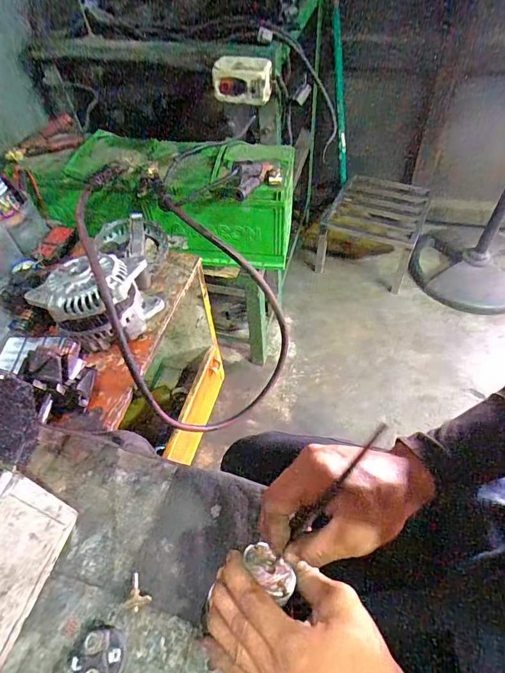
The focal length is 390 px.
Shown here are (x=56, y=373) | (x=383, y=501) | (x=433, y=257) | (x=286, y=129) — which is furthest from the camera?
(x=433, y=257)

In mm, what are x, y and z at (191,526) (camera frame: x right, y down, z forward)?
(-68, 214, 443)

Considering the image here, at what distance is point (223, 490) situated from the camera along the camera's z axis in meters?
0.459

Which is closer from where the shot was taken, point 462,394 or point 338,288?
point 462,394

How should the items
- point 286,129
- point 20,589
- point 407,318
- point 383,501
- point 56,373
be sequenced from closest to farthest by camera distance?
point 383,501
point 20,589
point 56,373
point 286,129
point 407,318

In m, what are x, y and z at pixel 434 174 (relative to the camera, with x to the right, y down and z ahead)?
(0.629, -0.562, 1.366)

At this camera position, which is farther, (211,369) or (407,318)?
(407,318)

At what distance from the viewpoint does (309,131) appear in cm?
110.8

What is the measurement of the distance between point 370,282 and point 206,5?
3.095 feet

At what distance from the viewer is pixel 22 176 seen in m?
0.819

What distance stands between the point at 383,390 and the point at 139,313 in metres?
0.789

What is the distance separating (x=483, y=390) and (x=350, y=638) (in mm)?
1041

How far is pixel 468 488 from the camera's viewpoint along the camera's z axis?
14.42 inches

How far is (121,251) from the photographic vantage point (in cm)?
79.8

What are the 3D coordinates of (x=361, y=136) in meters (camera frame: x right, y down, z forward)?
(0.367, -0.677, 1.334)

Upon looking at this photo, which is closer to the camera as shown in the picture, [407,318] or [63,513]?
[63,513]

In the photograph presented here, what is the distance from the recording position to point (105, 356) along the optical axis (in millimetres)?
677

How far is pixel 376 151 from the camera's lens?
1369mm

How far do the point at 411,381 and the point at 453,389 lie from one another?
0.375ft

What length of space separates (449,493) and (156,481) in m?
0.318

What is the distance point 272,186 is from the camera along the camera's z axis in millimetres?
732

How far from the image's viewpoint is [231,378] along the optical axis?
3.959ft

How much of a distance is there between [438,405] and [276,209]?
0.728m
